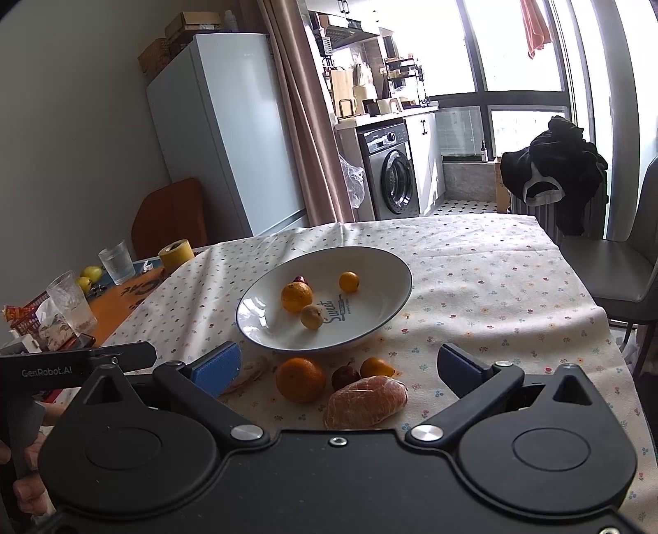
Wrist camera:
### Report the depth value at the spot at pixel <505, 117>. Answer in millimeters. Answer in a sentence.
I'd estimate 2163 mm.

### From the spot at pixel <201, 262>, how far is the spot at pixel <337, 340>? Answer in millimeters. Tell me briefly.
About 430 mm apart.

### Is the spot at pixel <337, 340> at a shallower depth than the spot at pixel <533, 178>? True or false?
true

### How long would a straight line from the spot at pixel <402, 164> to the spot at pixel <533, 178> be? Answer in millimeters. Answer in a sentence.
It comes to 1135 mm.

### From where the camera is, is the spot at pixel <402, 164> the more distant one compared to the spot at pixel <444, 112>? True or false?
false

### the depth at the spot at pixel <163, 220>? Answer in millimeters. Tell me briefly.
About 1167 mm.

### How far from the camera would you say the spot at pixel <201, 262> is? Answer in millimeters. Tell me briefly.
Looks like 614 mm.

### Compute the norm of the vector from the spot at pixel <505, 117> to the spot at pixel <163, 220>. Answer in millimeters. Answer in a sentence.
My estimate is 2691 mm.

